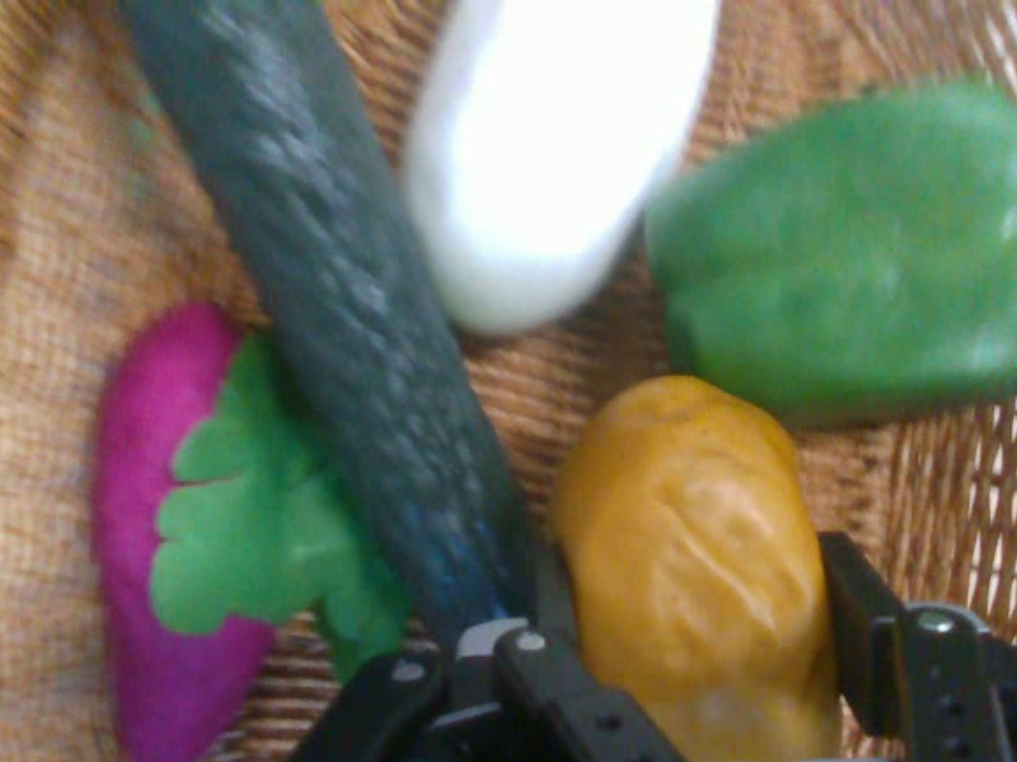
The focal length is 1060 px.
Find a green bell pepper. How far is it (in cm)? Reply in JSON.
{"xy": [856, 264], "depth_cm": 19.4}
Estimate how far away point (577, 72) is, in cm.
22.3
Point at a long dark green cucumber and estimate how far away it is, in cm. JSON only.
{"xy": [346, 334], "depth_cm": 19.8}
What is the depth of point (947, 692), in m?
0.115
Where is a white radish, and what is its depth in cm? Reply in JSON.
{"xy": [541, 141], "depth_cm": 22.3}
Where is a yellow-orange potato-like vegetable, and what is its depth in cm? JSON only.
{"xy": [696, 559], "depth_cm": 15.8}
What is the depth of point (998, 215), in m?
0.184
